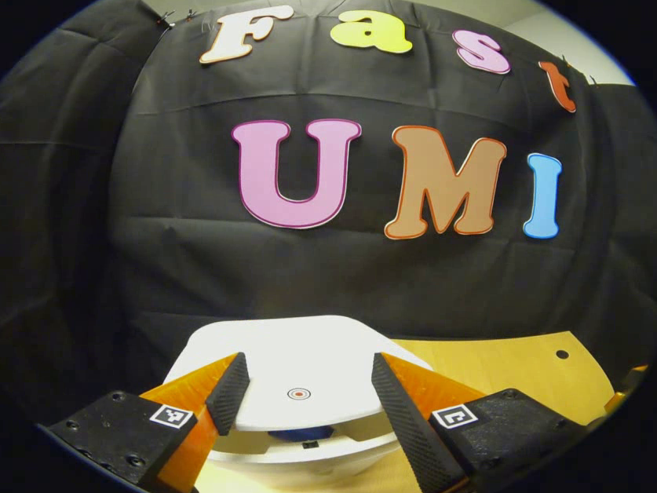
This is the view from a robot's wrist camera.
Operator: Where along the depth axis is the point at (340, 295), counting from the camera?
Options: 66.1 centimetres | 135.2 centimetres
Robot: 66.1 centimetres
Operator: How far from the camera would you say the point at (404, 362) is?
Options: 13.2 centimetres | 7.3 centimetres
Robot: 13.2 centimetres
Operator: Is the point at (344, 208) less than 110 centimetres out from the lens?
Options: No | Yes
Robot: Yes
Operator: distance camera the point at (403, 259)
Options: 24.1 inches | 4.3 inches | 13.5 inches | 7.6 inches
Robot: 24.1 inches
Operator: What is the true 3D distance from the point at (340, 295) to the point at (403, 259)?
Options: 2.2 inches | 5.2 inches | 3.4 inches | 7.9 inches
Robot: 7.9 inches
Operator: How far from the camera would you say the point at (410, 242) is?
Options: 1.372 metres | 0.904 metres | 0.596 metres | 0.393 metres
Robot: 0.596 metres
